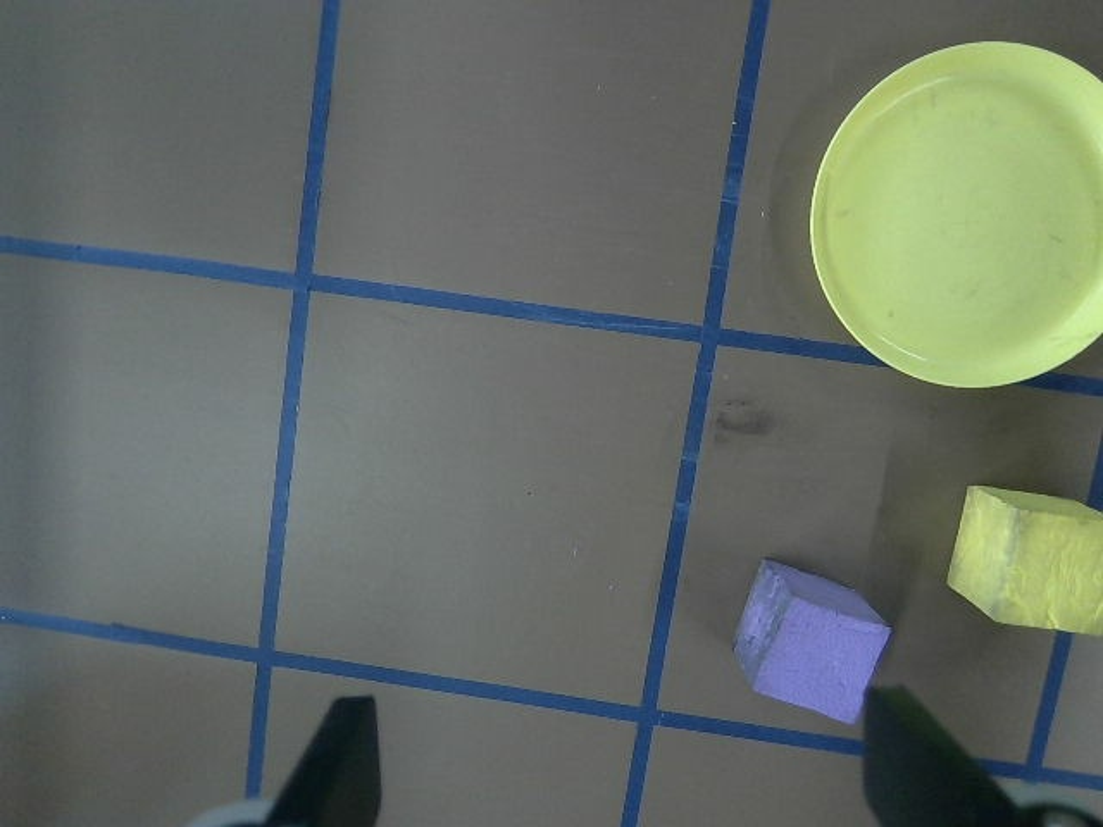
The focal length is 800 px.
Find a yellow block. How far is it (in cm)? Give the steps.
Position in the image: (1031, 560)
Opposite edges: (1021, 625), (1040, 495)
Size in the image = √((1040 - 1021)² + (625 - 495)²) = 131 px
Real size ≈ 7.2 cm
Depth = focal length · real size / size in the image = 800 · 7.2 / 131 = 44.0 cm
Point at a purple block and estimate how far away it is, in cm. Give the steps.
Position in the image: (812, 641)
Opposite edges: (741, 618), (876, 666)
Size in the image = √((876 - 741)² + (666 - 618)²) = 143 px
Real size ≈ 8.1 cm
Depth = focal length · real size / size in the image = 800 · 8.1 / 143 = 45.3 cm
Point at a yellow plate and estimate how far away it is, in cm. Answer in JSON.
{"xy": [964, 209], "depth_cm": 44.6}
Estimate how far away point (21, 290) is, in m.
0.49
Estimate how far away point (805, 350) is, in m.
0.46
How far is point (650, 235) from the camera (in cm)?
46.1
